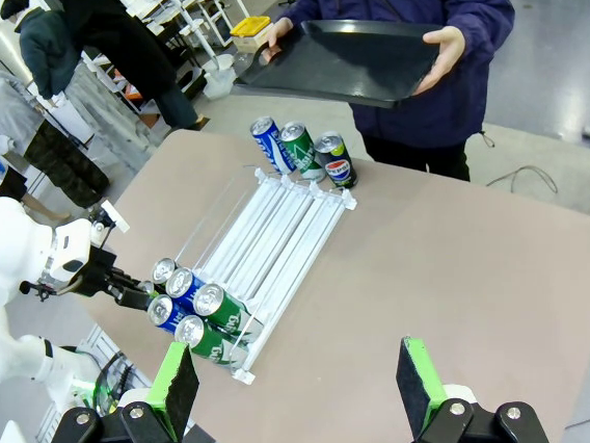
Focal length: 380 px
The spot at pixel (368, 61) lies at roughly 55 centimetres from the camera.
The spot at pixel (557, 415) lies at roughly 37 centimetres from the camera.
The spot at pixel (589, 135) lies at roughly 150 centimetres from the camera.
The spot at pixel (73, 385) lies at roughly 79 centimetres from the camera.
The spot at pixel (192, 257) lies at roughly 79 centimetres from the camera.
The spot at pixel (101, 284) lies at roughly 51 centimetres from the camera.
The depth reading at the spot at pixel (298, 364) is 57 centimetres.
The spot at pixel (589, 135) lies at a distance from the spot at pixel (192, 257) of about 197 centimetres.
